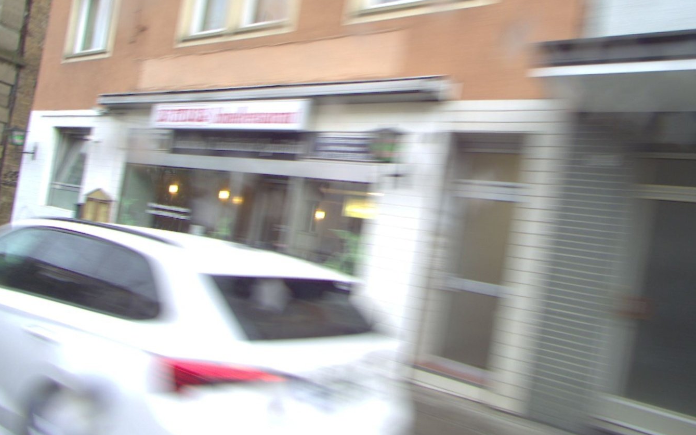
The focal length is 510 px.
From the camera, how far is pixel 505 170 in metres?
5.76

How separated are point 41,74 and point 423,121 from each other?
35.0 feet

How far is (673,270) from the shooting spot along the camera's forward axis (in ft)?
14.8

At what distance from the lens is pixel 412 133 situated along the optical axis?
20.0 ft

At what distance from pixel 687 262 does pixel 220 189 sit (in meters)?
10.8

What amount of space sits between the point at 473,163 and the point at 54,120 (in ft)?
32.9

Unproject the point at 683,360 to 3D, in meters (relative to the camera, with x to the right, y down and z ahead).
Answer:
(3.00, 1.23, 4.34)

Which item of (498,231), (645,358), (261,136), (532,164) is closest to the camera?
(645,358)

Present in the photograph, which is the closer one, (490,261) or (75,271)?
(75,271)

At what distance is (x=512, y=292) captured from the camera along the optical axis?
16.6 feet

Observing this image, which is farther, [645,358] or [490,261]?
[490,261]

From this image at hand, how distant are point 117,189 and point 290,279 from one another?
326 inches

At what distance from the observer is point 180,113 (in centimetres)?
859

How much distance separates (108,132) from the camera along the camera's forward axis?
34.2ft

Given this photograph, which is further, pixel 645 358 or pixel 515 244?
pixel 515 244

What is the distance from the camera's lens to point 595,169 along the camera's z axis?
4761mm

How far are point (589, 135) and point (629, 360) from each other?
6.88 ft

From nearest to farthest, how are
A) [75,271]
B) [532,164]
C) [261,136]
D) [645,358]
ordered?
[75,271]
[645,358]
[532,164]
[261,136]

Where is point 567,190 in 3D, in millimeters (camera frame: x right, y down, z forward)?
(2146, -256, 4896)

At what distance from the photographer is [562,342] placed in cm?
472

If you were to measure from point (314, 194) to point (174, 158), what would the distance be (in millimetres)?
3031

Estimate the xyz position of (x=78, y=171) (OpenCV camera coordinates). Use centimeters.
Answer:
(-576, -93, 1154)

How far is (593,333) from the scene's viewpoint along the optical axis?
15.0ft
